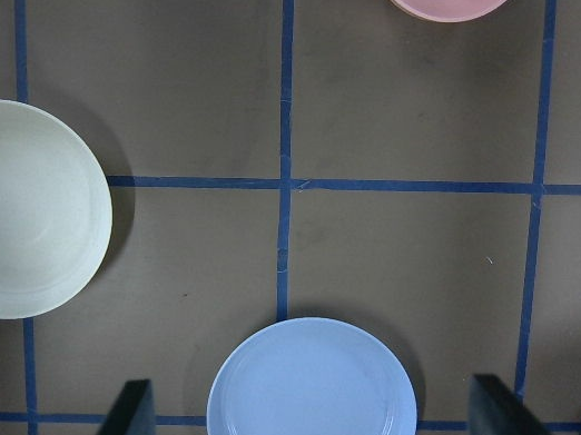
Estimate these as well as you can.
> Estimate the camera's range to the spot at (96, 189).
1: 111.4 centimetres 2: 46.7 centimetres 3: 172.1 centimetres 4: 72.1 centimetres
2: 46.7 centimetres
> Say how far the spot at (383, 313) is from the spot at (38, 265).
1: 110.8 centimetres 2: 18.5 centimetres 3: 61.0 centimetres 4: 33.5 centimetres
4: 33.5 centimetres
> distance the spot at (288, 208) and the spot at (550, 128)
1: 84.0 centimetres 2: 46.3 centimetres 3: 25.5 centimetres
3: 25.5 centimetres
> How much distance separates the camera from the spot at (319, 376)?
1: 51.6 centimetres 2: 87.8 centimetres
1: 51.6 centimetres
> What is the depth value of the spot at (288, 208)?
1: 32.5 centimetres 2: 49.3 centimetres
2: 49.3 centimetres
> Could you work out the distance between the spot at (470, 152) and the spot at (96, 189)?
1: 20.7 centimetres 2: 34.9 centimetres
2: 34.9 centimetres
